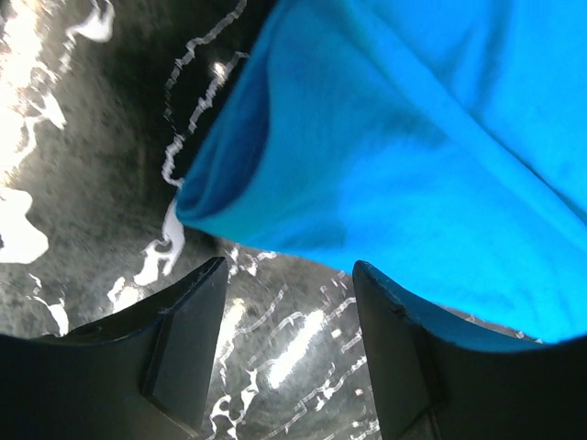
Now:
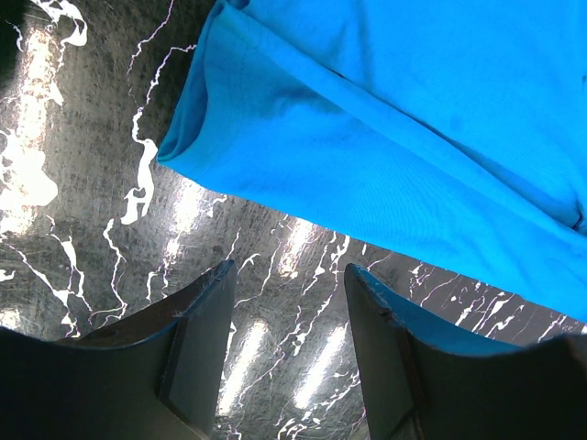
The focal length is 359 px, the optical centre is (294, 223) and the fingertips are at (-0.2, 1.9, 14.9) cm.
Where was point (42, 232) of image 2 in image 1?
[22, 295]
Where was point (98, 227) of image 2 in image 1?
[102, 288]
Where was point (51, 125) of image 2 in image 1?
[44, 155]
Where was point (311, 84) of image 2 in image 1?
[421, 102]
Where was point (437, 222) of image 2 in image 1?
[503, 277]
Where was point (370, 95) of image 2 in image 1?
[478, 126]
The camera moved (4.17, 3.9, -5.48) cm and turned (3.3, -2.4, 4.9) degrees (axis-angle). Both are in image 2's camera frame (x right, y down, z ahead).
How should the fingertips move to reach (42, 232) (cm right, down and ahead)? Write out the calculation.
Same point in image 1: (22, 295)
Lens distortion: small
Without the rotation = (22, 295) rotated by (-3.3, 2.4, -4.9) degrees = (49, 336)
Parallax in y = 336 − 232 = 104 px
Pixels from centre = 336 − 223 = 113 px
Depth = (focal length × move down − pixels from centre × move ahead) ÷ parallax = (359 × 3.9 − 113 × (-5.48)) ÷ 104 = (1400.1 − (-619.24)) ÷ 104 = 2019.34 ÷ 104 = 19.4 cm
Right of the camera ≈ -13.8 cm
Down from the camera ≈ 0.5 cm
From the fingertips = (right, down, depth) − fingertips = (-13.8, 0.5, 19.4) − (-0.2, 1.9, 14.9) = (-13.6, -1.4, 4.5) cm
If I closed now, would that point be between the fingertips? no
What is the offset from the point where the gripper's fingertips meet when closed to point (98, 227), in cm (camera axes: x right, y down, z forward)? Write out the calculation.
Same point in image 1: (102, 288)
Lens distortion: small
Without the rotation = (102, 288) rotated by (-3.3, 2.4, -4.9) degrees = (126, 323)
Parallax in y = 323 − 227 = 96 px
Pixels from centre = 323 − 223 = 100 px
Depth = (focal length × move down − pixels from centre × move ahead) ÷ parallax = (359 × 3.9 − 100 × (-5.48)) ÷ 96 = (1400.1 − (-548)) ÷ 96 = 1948.1 ÷ 96 = 20.3 cm
Right of the camera = (x − centre x) × depth ÷ focal length = (98 − 294) × 20.3 ÷ 359 = -11.1 cm
Down from the camera = (y − centre y) × depth ÷ focal length = (227 − 223) × 20.3 ÷ 359 = 0.2 cm
From the fingertips = (right, down, depth) − fingertips = (-11.1, 0.2, 20.3) − (-0.2, 1.9, 14.9) = (-10.9, -1.7, 5.4) cm
If I closed now, would that point be between the fingertips? no
